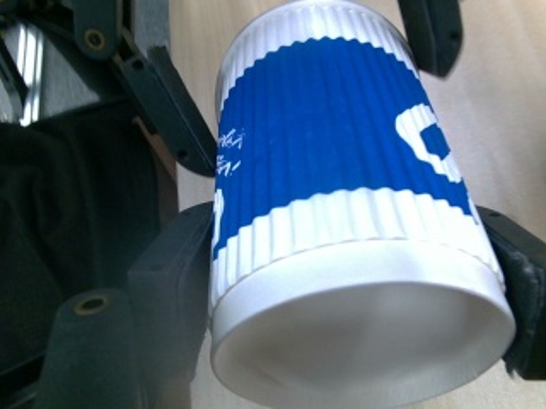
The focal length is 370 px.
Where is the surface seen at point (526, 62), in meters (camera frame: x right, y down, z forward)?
(0.124, -0.070, 0.170)

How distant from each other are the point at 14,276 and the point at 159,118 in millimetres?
180

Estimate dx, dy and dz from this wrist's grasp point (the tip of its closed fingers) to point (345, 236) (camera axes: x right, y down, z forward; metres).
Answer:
(-0.008, -0.002, -0.058)

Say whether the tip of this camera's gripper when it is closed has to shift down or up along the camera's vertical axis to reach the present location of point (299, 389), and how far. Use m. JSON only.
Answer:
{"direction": "down", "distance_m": 0.031}

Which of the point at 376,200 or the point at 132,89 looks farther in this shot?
the point at 132,89

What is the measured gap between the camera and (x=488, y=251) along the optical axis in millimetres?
59

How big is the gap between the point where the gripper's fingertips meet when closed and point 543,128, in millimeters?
123

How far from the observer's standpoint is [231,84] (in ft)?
0.295

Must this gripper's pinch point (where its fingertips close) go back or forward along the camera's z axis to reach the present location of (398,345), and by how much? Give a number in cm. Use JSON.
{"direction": "back", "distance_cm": 4.8}

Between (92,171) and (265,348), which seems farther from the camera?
(92,171)

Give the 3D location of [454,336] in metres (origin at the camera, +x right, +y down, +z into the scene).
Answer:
(0.032, 0.023, 0.062)

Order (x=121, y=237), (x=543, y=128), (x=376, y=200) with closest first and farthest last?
(x=376, y=200) → (x=543, y=128) → (x=121, y=237)

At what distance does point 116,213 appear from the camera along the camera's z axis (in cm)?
24.9

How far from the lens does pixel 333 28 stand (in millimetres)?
83

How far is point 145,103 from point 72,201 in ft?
0.570

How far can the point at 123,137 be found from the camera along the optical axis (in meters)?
0.279

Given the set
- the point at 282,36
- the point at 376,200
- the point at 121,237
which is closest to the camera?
the point at 376,200

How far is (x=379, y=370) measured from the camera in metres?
0.071

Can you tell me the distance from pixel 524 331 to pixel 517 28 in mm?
178

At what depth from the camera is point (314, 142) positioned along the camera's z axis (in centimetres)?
6.4

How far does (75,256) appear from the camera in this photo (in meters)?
0.233

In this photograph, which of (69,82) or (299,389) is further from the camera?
(69,82)

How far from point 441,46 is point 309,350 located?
0.308ft

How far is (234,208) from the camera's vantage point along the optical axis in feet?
0.214

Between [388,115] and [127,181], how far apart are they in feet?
0.746

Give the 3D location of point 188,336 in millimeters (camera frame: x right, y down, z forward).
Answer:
(-15, 23, 67)
